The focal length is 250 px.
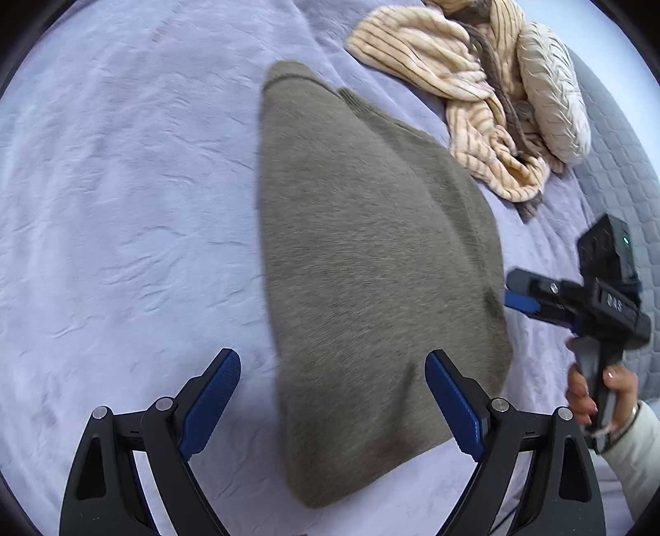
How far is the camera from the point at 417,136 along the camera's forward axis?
18.6cm

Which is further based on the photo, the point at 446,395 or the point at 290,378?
the point at 290,378

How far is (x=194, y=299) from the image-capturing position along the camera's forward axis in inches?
5.11

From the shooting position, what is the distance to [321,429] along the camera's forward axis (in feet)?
0.380

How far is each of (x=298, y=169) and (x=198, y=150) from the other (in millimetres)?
78

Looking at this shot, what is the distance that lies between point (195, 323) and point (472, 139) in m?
0.369

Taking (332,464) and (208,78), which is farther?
(208,78)

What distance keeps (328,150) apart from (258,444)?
18.3 centimetres

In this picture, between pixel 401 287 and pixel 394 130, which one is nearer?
pixel 401 287

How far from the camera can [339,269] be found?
131 millimetres

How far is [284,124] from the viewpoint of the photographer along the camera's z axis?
138 mm

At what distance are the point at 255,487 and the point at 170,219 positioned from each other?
0.178m

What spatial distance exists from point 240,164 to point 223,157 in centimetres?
1.3

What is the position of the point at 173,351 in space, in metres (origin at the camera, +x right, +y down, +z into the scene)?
(-0.089, 0.039, 0.119)

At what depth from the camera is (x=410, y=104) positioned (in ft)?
0.859

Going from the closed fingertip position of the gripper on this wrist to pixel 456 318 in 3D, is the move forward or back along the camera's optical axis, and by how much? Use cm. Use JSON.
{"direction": "forward", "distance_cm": 3.3}

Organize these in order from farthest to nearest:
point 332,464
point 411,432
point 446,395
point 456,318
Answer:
point 456,318 > point 411,432 > point 332,464 > point 446,395

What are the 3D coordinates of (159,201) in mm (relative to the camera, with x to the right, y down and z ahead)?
(-108, -50, 126)

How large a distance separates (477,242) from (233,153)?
0.656 ft

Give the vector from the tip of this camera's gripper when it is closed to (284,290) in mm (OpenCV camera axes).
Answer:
(-25, -30, 0)

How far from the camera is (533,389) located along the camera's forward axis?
275 mm

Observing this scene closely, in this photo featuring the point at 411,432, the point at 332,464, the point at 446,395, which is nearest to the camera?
the point at 446,395

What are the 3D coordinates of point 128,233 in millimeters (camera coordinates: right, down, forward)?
(-122, -29, 115)

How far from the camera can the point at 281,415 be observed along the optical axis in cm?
13.9

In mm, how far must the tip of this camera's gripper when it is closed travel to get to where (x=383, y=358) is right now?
28

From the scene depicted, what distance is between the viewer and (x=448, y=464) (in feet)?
0.605

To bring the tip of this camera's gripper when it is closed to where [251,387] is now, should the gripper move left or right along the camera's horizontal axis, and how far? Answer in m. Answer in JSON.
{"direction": "left", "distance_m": 0.047}
